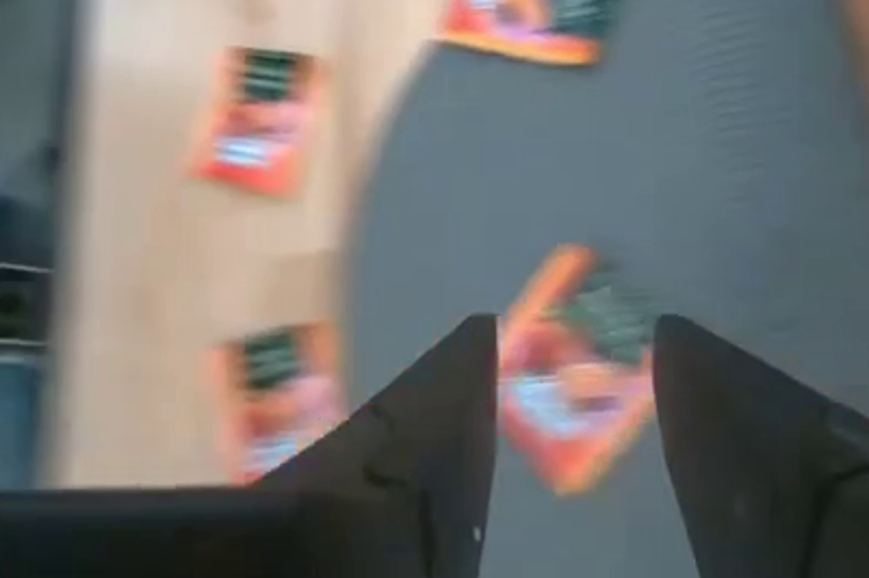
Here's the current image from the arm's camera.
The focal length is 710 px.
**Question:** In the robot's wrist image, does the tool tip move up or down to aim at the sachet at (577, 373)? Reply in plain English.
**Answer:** In the camera picture, the vertical way to aim at the sachet at (577, 373) is down.

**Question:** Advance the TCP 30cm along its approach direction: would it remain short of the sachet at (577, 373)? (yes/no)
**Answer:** No.

